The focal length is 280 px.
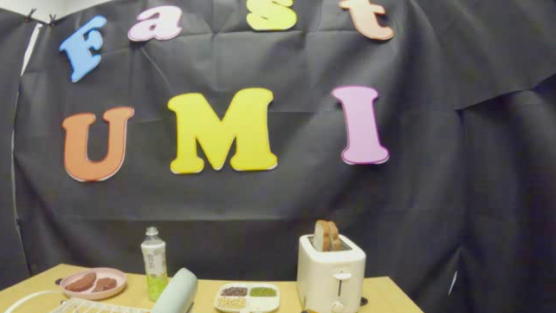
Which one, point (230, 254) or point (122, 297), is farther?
point (230, 254)

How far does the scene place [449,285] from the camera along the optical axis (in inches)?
29.52

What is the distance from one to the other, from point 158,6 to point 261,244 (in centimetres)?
104.1

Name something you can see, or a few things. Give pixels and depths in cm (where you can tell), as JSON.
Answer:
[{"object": "white toaster", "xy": [331, 274], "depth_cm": 50.4}, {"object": "pale green plate", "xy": [176, 310]}, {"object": "small bottle", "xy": [154, 264], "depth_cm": 55.0}]

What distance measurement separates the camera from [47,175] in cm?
72.5

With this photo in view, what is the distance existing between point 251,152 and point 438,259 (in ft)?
2.405

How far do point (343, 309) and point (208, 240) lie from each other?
1.458 feet

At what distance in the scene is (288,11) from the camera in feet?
2.782

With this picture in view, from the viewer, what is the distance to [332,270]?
506 millimetres

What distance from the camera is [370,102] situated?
82.4 centimetres

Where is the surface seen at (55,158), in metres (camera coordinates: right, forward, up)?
(-0.756, 0.745, 0.036)

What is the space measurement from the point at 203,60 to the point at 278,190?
1.704 ft

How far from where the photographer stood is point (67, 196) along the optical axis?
732 millimetres

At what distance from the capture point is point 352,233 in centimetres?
78.1

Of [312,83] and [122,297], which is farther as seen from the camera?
[312,83]

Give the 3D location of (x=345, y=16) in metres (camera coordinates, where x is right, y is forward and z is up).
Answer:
(0.258, 0.857, 0.584)

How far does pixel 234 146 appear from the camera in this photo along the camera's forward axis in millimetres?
797
